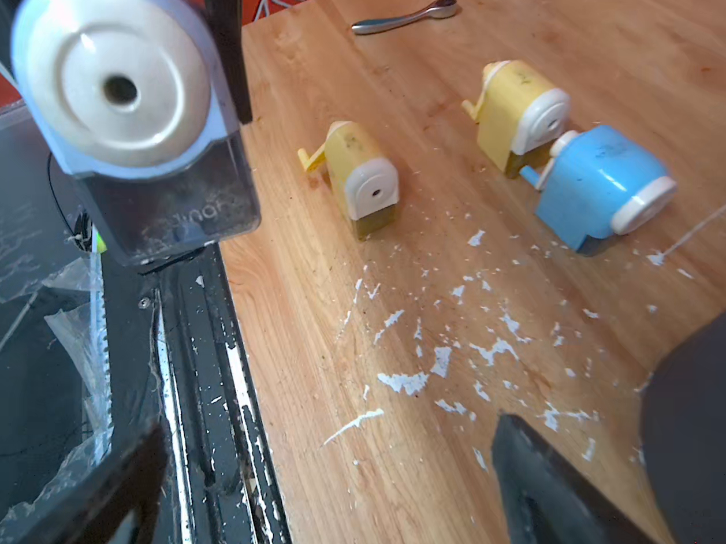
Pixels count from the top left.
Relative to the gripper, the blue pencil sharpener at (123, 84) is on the left.
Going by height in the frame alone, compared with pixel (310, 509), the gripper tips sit higher.
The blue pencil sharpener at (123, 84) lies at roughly 0.10 m from the camera.
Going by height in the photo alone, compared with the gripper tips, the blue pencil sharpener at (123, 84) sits higher.
